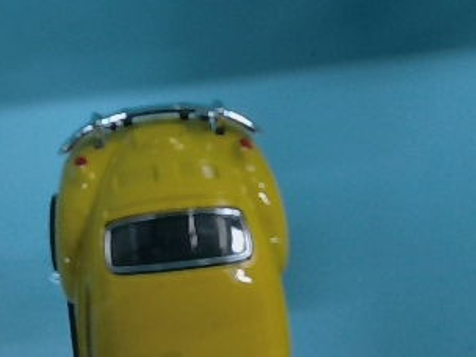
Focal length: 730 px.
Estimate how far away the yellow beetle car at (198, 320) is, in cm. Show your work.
Real size ~ 4.2 cm
Edges: (73, 329), (286, 315)
Size in pixels = sqrt((286 - 73)**2 + (329 - 315)**2) = 213 px
Distance = focal length * real size / size in pixels = 730 * 4.2 / 213 = 14.4 cm
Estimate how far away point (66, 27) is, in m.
0.207
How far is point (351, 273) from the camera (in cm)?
21.8
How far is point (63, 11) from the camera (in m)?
0.206
